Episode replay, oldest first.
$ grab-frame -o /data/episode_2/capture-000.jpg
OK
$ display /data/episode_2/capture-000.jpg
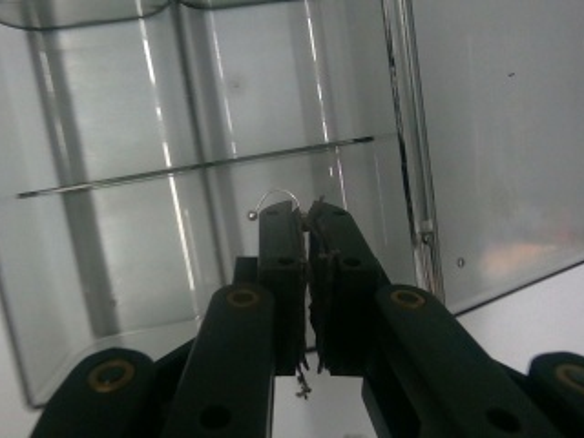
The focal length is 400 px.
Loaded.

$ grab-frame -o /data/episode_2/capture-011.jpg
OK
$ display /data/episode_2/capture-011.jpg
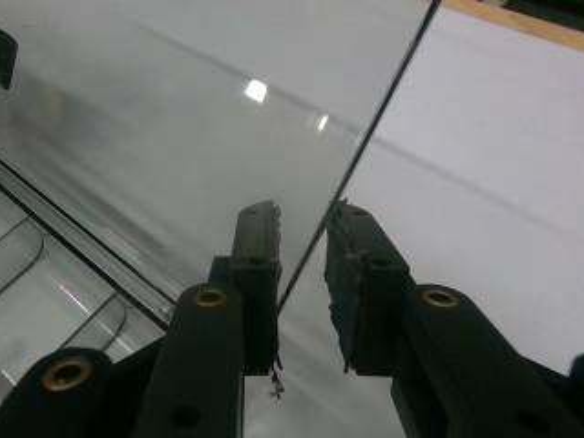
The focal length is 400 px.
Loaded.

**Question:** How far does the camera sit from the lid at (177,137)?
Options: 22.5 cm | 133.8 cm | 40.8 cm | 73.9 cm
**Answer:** 22.5 cm

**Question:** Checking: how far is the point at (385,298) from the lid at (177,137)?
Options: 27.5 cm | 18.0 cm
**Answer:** 18.0 cm

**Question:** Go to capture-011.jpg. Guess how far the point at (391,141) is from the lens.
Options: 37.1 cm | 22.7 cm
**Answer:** 22.7 cm

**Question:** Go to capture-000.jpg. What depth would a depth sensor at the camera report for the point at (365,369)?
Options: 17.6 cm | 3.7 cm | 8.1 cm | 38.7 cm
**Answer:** 8.1 cm

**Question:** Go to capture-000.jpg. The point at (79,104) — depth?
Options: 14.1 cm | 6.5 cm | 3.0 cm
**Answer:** 14.1 cm

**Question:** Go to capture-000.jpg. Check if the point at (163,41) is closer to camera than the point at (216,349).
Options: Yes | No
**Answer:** No

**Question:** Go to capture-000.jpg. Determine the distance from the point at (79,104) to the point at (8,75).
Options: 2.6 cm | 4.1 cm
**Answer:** 2.6 cm

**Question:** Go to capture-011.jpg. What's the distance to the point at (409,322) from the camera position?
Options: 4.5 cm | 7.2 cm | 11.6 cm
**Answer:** 7.2 cm

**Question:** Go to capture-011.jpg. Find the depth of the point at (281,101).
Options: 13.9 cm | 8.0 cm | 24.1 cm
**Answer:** 24.1 cm

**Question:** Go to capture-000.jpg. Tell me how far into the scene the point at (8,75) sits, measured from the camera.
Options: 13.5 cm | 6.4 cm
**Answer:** 13.5 cm

